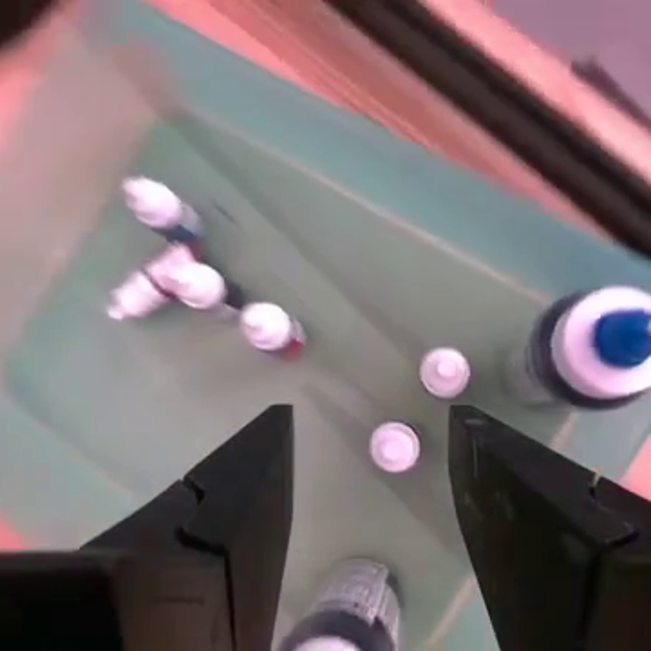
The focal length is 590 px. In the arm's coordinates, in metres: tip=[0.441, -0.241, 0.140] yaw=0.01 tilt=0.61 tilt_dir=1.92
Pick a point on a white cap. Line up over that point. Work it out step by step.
White cap: pixel (393, 445)
Spot straight below the gripper: (412, 440)
Offset right in the image ≈ -0.007 m
Offset up in the image ≈ -0.001 m
Image right, in the arm's axes = (cos(yaw), sin(yaw)) = (cos(0.01), sin(0.01)) = (1.000, 0.010)
Image up, in the arm's axes = (-sin(yaw), cos(yaw)) = (-0.010, 1.000)
Move = offset right × image right + offset up × image up = -0.007 × (1.000, 0.010) + (-0.001) × (-0.010, 1.000) = (-0.007, -0.001) m
Target = tip + move = (0.441, -0.241) + (-0.007, -0.001) = (0.434, -0.242) m
Length of the move = √((-0.007)² + (-0.001)²) = 0.007 m
Lined up before the move (within 0.02 m)? 0.007 < 0.02, so yes
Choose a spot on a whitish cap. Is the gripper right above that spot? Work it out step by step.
Whitish cap: pixel (264, 322)
Spot straight below the gripper: (412, 440)
Offset right in the image ≈ -0.054 m
Offset up in the image ≈ 0.045 m
Image right, in the arm's axes = (cos(yaw), sin(yaw)) = (cos(0.01), sin(0.01)) = (1.000, 0.010)
Image up, in the arm's axes = (-sin(yaw), cos(yaw)) = (-0.010, 1.000)
Move = offset right × image right + offset up × image up = -0.054 × (1.000, 0.010) + 0.045 × (-0.010, 1.000) = (-0.054, 0.044) m
Target = tip + move = (0.441, -0.241) + (-0.054, 0.044) = (0.387, -0.197) m
Length of the move = √((-0.054)² + 0.044²) = 0.070 m
Lined up (within 0.02 m)? 0.070 ≥ 0.02, so no
